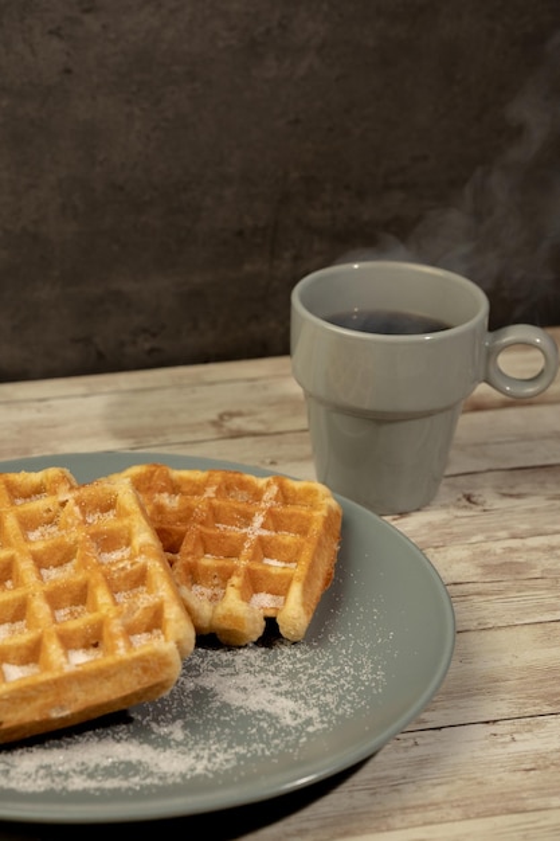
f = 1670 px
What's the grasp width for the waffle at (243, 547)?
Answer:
Approximately 9.8 centimetres.
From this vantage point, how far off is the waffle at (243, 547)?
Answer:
It's roughly 70.8 centimetres from the lens.
